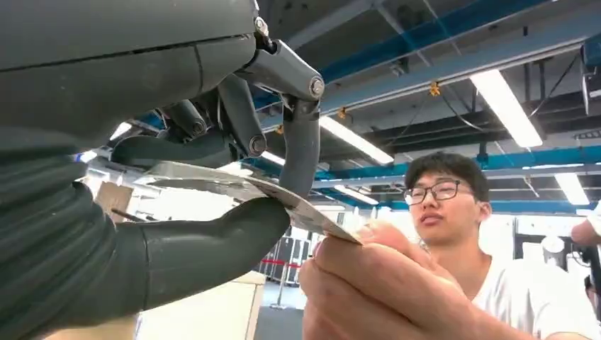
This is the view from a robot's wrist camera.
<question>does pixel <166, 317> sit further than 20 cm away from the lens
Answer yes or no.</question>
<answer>yes</answer>
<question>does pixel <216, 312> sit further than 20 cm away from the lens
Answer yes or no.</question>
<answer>yes</answer>
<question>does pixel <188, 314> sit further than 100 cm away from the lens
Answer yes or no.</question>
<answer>no</answer>
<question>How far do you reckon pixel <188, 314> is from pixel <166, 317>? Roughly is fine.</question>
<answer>0.03 m</answer>
